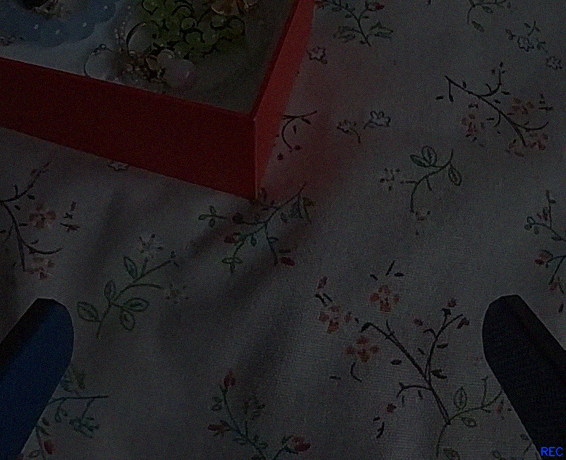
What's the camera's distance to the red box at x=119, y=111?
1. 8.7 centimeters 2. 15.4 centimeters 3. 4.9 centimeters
2.
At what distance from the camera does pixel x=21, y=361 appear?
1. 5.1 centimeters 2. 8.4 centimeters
2.
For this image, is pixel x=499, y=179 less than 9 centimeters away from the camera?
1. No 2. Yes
1.
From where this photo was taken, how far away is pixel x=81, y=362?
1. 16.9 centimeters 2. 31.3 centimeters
1.
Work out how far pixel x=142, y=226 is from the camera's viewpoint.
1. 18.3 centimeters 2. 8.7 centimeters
1.
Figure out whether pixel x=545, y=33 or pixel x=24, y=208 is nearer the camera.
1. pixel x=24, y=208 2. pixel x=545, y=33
1.
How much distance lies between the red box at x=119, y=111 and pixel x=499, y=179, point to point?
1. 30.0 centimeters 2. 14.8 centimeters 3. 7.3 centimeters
2.
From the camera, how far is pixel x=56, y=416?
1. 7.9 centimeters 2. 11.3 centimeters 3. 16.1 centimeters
3.
